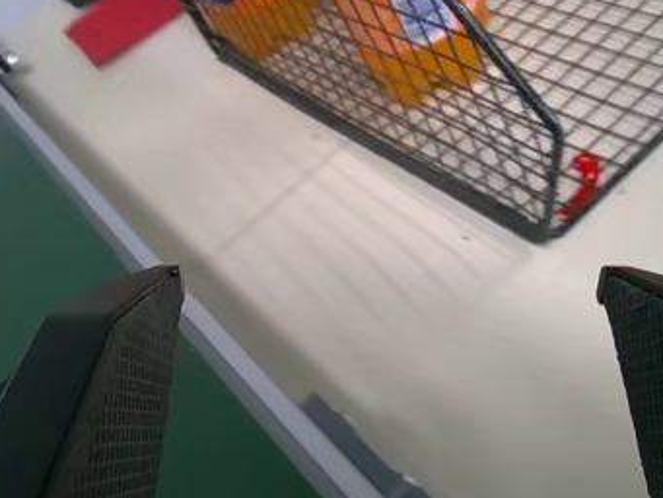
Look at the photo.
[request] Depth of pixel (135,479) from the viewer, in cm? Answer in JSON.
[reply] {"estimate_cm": 8}
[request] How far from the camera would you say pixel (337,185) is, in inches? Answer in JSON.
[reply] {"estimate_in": 13}
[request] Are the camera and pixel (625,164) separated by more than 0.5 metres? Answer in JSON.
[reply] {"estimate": false}
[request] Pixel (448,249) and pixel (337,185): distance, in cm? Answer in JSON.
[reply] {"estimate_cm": 7}
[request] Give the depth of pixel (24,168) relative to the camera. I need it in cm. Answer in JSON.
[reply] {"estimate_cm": 29}
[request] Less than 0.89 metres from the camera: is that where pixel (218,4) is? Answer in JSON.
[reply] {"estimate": true}
